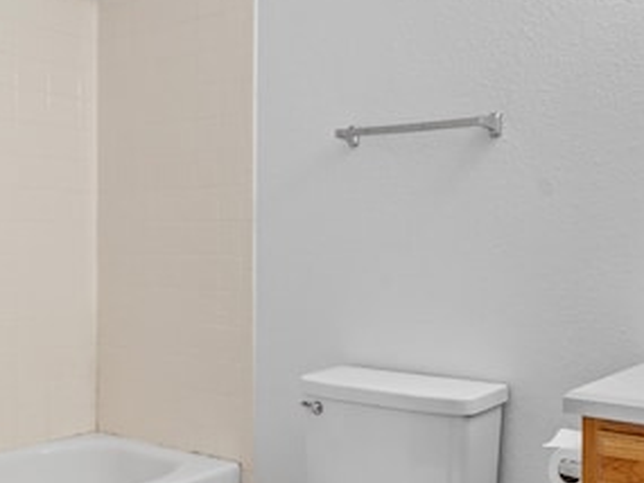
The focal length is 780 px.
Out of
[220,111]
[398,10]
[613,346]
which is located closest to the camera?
[613,346]

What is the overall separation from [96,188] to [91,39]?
528 mm

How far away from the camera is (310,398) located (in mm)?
2007

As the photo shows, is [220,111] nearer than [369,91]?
No

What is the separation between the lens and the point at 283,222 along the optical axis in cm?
239

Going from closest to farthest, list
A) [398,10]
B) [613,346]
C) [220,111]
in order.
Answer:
[613,346]
[398,10]
[220,111]

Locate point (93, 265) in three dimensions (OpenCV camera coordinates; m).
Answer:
(-0.79, 0.09, 3.01)

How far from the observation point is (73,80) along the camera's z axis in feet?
9.76

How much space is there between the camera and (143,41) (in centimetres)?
284

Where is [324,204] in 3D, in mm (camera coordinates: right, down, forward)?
(17, -105, 2275)

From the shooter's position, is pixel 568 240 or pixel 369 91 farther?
pixel 369 91

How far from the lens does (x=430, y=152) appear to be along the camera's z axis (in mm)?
2029

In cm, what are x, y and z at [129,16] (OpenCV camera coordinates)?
(-63, -77, 289)

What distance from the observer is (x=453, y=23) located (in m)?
1.99

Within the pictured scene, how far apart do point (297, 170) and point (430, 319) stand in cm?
63

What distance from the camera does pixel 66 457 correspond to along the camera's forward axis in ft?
9.19

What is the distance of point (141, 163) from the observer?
284 cm

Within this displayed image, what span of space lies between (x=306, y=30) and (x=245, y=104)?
315 mm

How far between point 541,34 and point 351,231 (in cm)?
75

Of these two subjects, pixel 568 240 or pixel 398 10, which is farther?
pixel 398 10

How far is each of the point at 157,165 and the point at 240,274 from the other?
542 mm

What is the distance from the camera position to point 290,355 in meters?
2.36

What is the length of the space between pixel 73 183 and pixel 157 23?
64 centimetres
